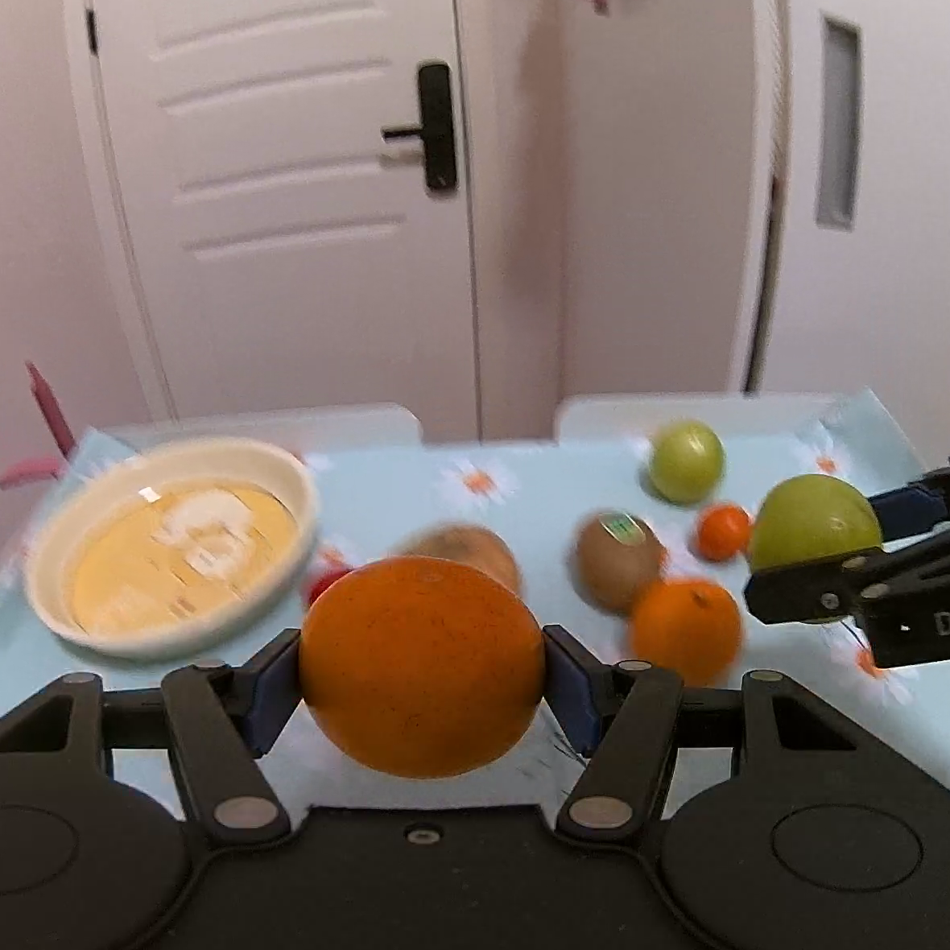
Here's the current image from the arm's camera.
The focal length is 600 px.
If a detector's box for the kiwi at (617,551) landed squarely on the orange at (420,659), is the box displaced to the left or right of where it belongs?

left

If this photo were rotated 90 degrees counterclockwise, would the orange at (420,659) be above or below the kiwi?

below

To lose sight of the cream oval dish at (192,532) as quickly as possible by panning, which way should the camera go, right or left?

right

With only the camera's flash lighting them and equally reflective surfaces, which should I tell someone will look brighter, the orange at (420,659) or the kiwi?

the orange

